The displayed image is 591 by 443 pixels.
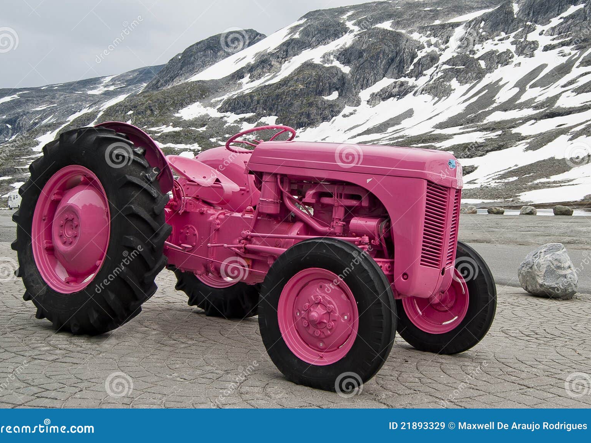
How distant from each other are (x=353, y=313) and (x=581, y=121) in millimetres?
70840

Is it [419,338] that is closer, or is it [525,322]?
[419,338]

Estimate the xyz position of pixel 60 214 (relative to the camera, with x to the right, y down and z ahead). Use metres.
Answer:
(-2.02, -0.06, 4.72)

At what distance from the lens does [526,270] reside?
7.77 meters

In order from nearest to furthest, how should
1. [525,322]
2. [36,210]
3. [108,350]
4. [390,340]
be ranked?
[390,340] → [108,350] → [36,210] → [525,322]

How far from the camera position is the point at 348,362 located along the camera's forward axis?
3.36 metres

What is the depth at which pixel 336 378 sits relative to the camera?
133 inches

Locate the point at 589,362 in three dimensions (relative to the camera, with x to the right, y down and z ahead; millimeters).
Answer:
(2312, 1108, 4347)

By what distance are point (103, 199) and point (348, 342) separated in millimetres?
2413

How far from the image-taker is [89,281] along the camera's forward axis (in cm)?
446

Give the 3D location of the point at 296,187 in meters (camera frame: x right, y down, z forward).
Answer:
(0.01, -0.27, 4.32)

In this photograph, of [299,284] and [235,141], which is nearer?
[299,284]

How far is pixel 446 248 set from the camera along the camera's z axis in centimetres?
395

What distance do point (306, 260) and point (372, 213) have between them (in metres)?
0.74

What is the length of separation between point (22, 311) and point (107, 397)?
2.74 m

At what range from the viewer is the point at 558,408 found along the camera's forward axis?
3243mm

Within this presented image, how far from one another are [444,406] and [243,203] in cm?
305

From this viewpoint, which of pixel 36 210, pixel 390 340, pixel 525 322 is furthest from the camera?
pixel 525 322

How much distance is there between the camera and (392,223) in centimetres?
377

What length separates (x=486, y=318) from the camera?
435cm

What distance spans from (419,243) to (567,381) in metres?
1.41

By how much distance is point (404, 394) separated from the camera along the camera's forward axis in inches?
136
